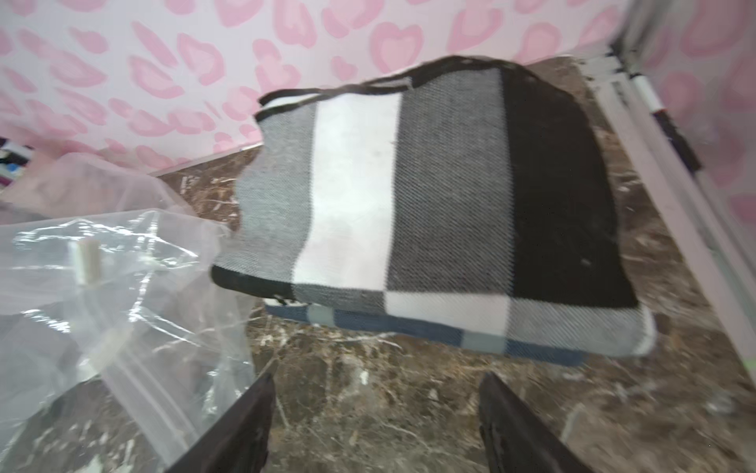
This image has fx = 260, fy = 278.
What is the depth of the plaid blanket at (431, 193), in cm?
20.9
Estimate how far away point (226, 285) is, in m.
0.23
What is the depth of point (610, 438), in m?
0.20
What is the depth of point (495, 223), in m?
0.17
